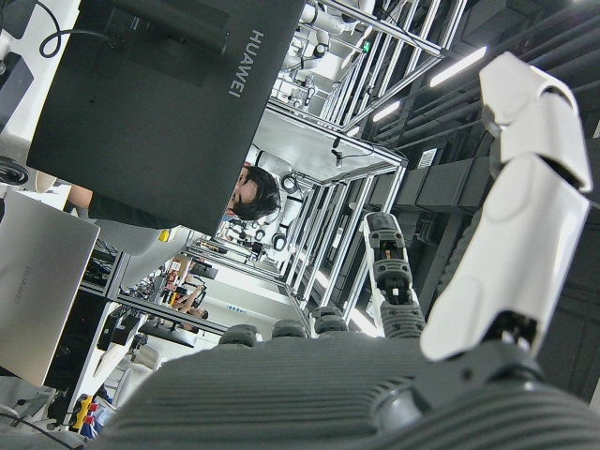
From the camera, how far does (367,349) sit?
9.4 centimetres

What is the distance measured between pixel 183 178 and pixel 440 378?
63.3 cm

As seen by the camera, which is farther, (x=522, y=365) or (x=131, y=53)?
(x=131, y=53)

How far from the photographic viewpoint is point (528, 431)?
0.064 m

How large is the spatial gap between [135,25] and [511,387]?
0.739 meters

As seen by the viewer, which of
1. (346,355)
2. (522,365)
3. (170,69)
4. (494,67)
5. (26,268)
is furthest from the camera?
(26,268)

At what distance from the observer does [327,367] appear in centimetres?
8.8

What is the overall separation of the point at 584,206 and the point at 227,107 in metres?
0.630

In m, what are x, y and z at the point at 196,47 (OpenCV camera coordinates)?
(-0.159, -0.275, 0.660)

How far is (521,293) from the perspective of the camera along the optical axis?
0.076 metres

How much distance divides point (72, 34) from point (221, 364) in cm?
74.3

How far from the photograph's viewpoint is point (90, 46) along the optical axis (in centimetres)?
66.3

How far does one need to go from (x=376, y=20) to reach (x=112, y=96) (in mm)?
1944

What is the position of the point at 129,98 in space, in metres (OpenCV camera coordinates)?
(-0.261, -0.197, 0.662)

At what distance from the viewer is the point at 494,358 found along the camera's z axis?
7.1 centimetres

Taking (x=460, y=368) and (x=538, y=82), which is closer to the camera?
(x=460, y=368)

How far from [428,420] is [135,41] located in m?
0.724

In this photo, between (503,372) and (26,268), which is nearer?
(503,372)

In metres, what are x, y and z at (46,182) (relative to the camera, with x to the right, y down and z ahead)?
(-0.467, -0.084, 0.794)

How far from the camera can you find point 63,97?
0.665 m

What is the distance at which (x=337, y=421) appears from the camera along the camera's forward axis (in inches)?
2.95

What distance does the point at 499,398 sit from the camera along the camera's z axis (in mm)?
67

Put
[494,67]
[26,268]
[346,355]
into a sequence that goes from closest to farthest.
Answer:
1. [346,355]
2. [494,67]
3. [26,268]
